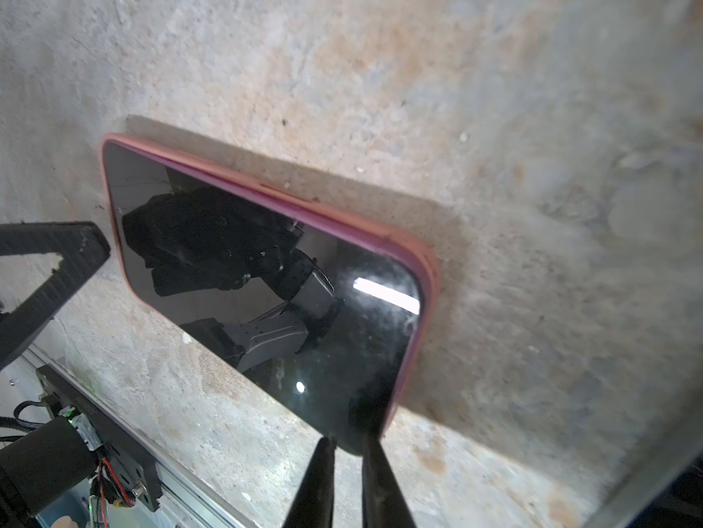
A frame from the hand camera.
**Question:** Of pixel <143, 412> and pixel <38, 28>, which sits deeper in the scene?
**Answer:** Pixel <143, 412>

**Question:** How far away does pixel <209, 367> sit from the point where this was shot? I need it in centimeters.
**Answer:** 15.8 centimetres

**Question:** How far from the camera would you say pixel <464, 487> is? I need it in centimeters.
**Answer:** 10.1 centimetres

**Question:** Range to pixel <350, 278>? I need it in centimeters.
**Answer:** 8.7 centimetres

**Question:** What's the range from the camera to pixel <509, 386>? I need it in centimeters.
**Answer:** 8.4 centimetres

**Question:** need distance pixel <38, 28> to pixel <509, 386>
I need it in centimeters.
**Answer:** 24.1 centimetres

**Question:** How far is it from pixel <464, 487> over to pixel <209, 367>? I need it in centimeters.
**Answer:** 13.3 centimetres

